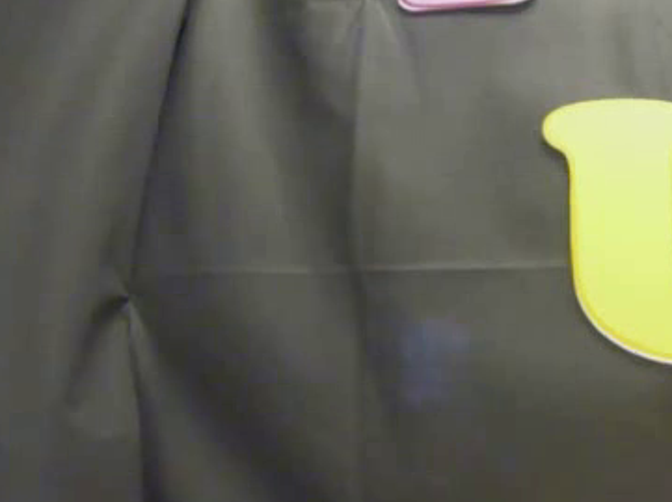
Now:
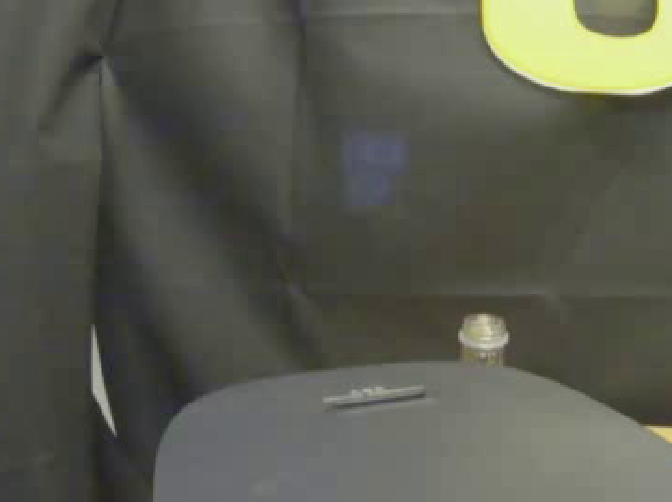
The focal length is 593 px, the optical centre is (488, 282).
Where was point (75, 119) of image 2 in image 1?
[104, 378]
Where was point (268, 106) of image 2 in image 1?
[328, 377]
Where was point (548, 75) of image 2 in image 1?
[656, 347]
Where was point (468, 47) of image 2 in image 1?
[560, 314]
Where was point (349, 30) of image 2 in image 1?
[414, 287]
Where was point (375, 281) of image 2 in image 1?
out of view
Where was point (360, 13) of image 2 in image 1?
[426, 265]
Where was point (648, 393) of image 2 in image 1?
out of view
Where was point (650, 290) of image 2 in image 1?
out of view
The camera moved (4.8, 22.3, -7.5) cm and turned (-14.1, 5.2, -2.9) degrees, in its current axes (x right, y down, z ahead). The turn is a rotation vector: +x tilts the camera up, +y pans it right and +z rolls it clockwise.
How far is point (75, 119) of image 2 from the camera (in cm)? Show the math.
In image 1: (104, 378)
Lens distortion: too large to triangulate
Depth by eye ~ 70.7 cm
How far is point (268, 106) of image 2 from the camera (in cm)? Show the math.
In image 1: (328, 377)
Lens distortion: too large to triangulate
Depth by eye ~ 74.1 cm
